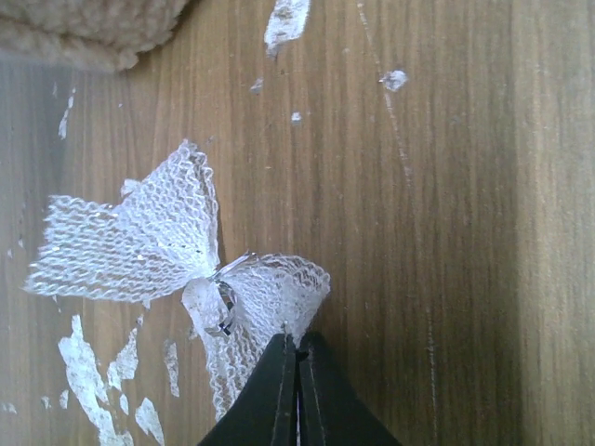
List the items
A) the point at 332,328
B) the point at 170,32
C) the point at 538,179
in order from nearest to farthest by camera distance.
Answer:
the point at 538,179
the point at 332,328
the point at 170,32

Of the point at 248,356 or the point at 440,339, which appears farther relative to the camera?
the point at 248,356

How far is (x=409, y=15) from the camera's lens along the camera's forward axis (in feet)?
0.275

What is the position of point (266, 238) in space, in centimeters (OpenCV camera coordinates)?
(-0.9, 0.3, 10.6)

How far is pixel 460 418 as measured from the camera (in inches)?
3.09

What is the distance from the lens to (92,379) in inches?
6.08

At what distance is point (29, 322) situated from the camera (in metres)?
0.185

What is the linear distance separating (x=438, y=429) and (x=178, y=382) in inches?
3.40

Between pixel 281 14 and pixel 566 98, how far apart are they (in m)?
0.074

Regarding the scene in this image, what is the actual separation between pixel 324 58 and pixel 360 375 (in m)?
0.082

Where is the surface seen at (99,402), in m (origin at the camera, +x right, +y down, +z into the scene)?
(-0.083, 0.074, 0.152)

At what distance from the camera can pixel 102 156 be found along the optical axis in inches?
5.87

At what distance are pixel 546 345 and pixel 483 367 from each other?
1.3 centimetres

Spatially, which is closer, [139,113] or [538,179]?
[538,179]

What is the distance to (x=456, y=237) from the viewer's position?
0.079 metres

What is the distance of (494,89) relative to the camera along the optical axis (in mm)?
75

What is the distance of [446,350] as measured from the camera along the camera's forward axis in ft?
0.263

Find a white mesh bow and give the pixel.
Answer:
(149, 242)
